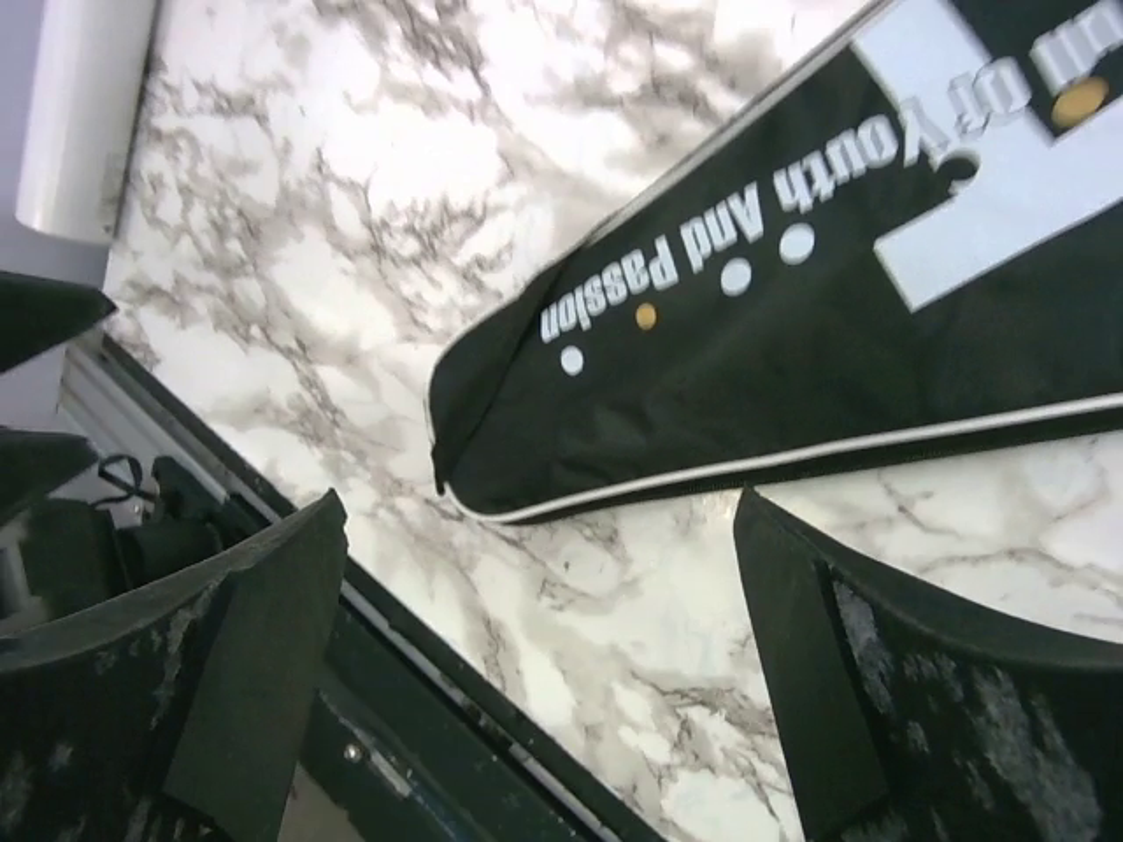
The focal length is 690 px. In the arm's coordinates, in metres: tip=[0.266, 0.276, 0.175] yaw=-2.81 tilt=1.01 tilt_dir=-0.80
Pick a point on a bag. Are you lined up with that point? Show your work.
Bag: at (879, 279)
Going straight down, the gripper lands at: (747, 474)
Offset right in the image: about 0.049 m
Offset up in the image: about 0.066 m
Image right, in the arm's axes = (cos(yaw), sin(yaw)) = (cos(-2.81), sin(-2.81)) = (-0.946, -0.326)
Image up, in the arm's axes = (-sin(yaw), cos(yaw)) = (0.326, -0.946)
Move = offset right * image right + offset up * image up = 0.049 * (-0.946, -0.326) + 0.066 * (0.326, -0.946) = (-0.025, -0.078) m
New position = tip + move = (0.266, 0.276) + (-0.025, -0.078) = (0.241, 0.198) m
Length of the move = sqrt((-0.025)^2 + (-0.078)^2) = 0.082 m
Lined up (within 0.02 m)? 0.082 >= 0.02, so no
